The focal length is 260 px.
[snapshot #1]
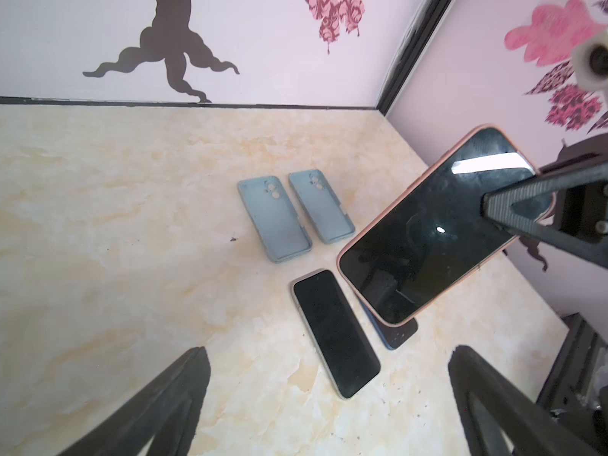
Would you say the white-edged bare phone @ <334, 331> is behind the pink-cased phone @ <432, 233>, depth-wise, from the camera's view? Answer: yes
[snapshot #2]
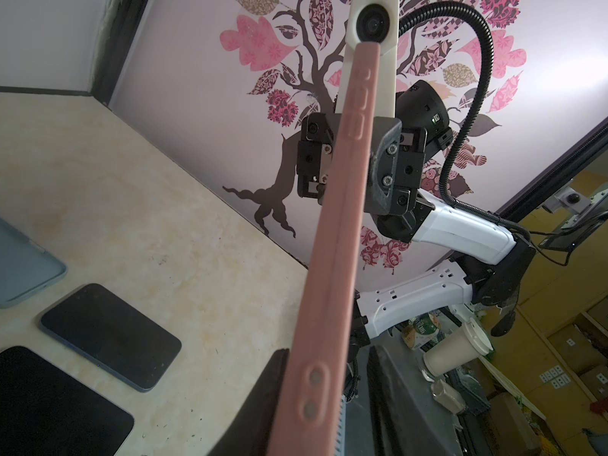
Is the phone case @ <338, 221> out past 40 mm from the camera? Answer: yes
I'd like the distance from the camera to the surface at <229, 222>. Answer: about 662 mm
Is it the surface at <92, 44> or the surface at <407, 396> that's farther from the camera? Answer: the surface at <92, 44>
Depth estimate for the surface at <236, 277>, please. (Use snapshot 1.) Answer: about 352 mm
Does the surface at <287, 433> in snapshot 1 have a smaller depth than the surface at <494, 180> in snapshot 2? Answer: yes
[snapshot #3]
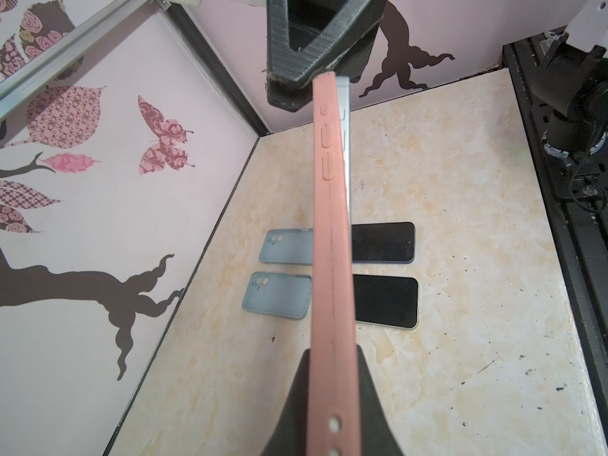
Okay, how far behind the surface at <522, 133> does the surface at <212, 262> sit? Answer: about 252 mm
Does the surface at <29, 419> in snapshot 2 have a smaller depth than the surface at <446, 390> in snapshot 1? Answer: yes
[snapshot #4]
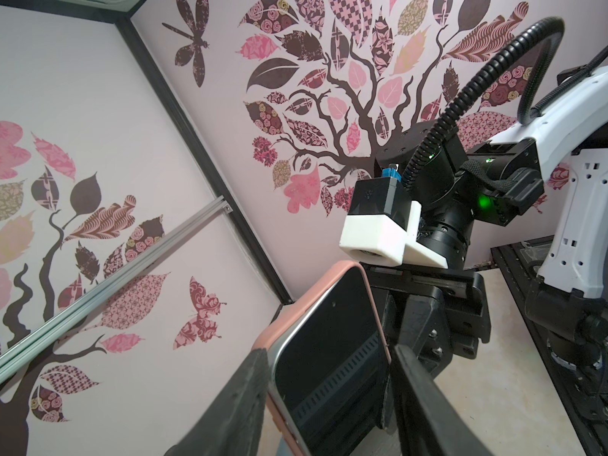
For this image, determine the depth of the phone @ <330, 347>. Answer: about 123 mm
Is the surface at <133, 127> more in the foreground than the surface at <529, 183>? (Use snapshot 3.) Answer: no
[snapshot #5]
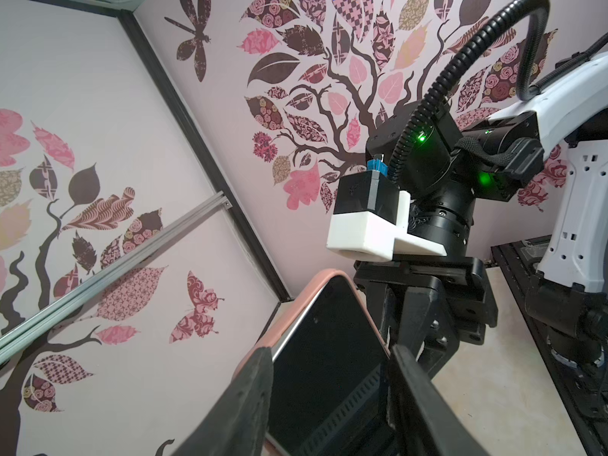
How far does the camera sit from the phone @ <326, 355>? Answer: about 125 mm
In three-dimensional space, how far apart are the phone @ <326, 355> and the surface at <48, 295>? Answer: about 613 mm
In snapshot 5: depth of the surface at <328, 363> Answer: about 126 mm
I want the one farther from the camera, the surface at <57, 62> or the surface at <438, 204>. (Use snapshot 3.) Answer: the surface at <57, 62>
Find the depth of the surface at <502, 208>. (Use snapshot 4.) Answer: about 223 mm
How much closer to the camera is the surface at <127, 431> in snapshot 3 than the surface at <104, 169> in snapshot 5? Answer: 105 mm
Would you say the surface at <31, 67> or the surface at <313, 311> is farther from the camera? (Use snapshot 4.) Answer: the surface at <31, 67>
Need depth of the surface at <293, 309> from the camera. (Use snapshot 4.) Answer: about 119 mm
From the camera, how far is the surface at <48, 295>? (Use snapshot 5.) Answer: about 514 mm
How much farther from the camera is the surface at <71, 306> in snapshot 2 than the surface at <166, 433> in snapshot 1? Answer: 263 mm
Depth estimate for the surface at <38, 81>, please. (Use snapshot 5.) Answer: about 557 mm
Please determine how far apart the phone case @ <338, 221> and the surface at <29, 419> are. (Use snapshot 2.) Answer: about 369 mm
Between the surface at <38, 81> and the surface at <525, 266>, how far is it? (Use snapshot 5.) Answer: about 1123 mm
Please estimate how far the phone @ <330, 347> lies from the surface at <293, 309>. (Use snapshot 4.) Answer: about 25 mm
